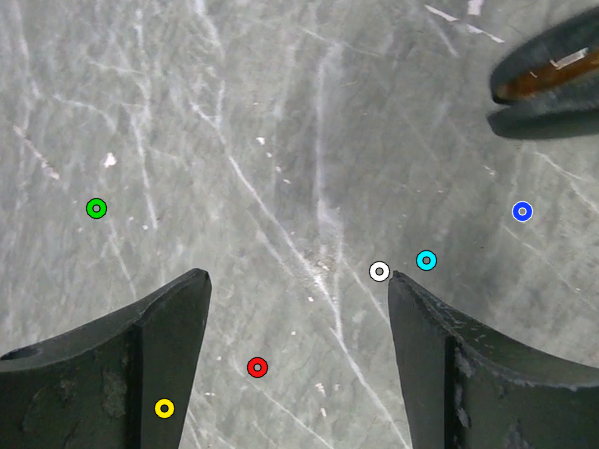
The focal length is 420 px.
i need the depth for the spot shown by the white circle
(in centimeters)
about 21 centimetres
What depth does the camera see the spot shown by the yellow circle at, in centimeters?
about 11 centimetres
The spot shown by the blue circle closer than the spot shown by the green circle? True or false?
true
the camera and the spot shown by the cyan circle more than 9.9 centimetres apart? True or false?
true
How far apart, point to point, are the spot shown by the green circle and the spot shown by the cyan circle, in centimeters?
about 25 centimetres
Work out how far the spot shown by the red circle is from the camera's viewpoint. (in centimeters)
about 25 centimetres
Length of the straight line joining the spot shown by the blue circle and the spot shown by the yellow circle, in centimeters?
about 16 centimetres
